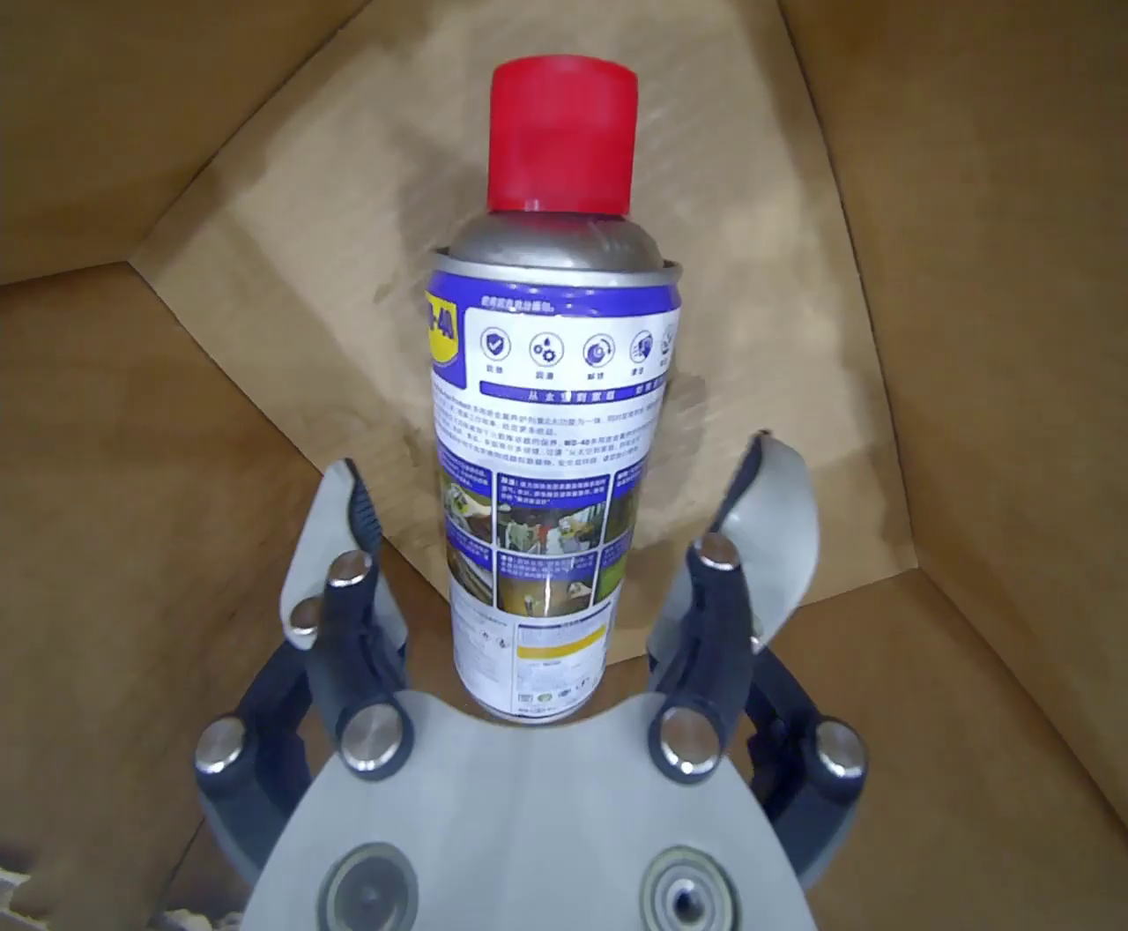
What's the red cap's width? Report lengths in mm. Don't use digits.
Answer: Twenty-nine millimetres
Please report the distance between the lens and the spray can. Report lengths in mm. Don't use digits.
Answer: Seventy millimetres
